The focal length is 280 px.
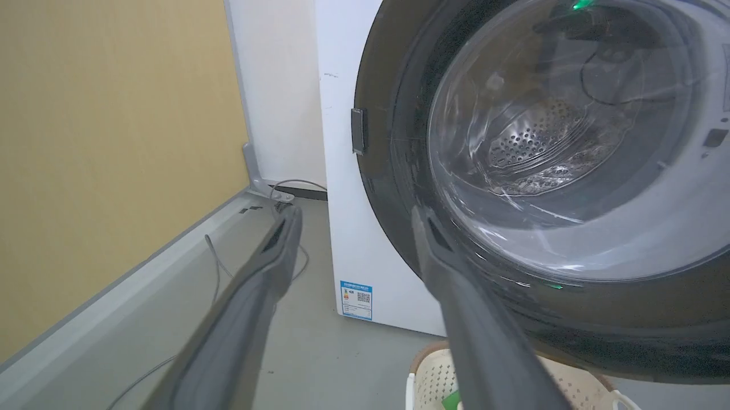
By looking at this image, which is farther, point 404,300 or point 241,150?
point 241,150

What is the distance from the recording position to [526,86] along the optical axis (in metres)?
0.36

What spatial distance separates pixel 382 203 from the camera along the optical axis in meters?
0.42

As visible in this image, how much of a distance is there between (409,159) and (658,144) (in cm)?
31.3

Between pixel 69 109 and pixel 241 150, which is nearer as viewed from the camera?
pixel 69 109

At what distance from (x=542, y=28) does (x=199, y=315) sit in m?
0.87

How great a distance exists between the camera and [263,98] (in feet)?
3.33

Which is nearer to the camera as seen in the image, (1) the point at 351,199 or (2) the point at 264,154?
(1) the point at 351,199

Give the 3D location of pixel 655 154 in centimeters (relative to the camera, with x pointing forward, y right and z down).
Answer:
(33.6, 37.3, -5.6)

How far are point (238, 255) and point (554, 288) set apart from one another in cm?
83.3

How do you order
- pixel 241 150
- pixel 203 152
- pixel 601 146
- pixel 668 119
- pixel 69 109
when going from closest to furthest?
1. pixel 668 119
2. pixel 601 146
3. pixel 69 109
4. pixel 203 152
5. pixel 241 150

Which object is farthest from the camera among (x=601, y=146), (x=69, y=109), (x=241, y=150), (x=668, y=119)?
(x=241, y=150)

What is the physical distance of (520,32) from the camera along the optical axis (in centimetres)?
32.4

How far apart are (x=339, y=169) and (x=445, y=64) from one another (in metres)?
0.21

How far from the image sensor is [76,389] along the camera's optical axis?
0.53 m

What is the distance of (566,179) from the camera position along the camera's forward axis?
0.40m

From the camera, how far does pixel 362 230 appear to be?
0.50m

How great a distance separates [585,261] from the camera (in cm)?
41.1

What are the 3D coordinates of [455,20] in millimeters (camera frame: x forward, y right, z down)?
(312, 107, -203)

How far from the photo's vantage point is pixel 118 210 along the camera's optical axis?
0.67 m

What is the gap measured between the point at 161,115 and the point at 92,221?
30.9 cm

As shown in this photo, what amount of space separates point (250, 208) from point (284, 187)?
16.2cm

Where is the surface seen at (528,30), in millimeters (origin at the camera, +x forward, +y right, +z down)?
(320, 196, -199)
